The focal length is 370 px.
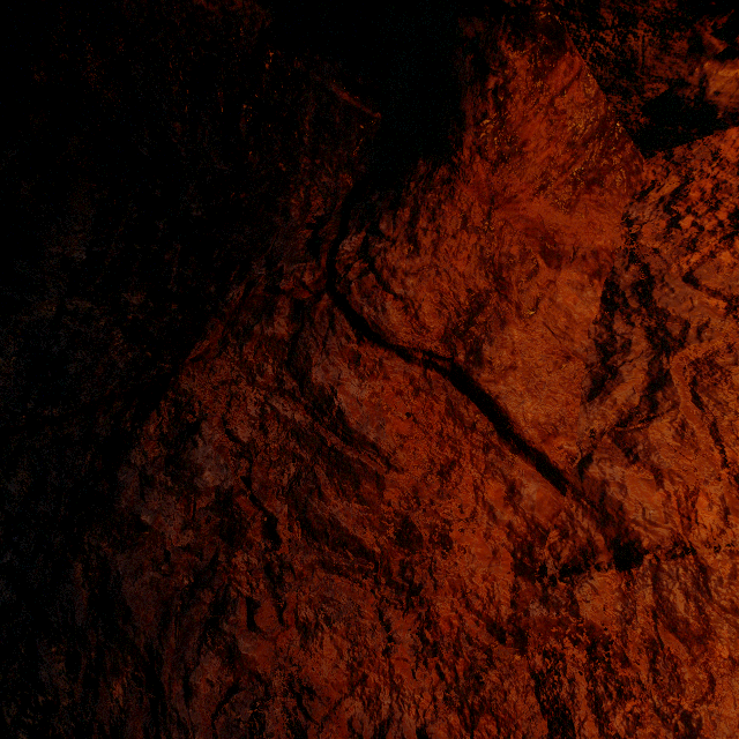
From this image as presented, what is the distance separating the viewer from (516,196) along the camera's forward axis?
1.29 meters

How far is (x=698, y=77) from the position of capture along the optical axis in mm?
1145

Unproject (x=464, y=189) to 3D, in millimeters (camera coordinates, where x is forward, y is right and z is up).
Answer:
(1283, 331, 624)

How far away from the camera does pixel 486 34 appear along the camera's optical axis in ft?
3.91

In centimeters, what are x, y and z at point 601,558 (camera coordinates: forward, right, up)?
(103, 65, -53)

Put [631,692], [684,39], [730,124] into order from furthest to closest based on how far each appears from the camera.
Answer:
[730,124], [684,39], [631,692]

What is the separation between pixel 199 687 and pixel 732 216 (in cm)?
226

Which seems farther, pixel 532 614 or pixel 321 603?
pixel 321 603

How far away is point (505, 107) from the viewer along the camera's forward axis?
1154mm

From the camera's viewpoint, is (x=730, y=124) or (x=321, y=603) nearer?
(x=321, y=603)

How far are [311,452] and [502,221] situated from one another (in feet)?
3.48

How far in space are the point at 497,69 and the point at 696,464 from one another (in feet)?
4.38

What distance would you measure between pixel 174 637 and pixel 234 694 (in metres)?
0.26

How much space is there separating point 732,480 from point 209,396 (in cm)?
168

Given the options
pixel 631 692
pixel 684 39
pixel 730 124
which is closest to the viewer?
pixel 631 692

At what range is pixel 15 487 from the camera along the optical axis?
1529mm

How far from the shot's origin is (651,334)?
1.28 m

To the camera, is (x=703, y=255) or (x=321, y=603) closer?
(x=321, y=603)

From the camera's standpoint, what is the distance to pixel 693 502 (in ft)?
3.39

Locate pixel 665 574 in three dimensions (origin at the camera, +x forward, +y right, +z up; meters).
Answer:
(0.98, 0.78, -0.54)

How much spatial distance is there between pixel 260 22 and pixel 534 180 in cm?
133

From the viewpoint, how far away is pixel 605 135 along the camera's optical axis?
4.28ft

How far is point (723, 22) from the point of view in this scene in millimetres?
1020
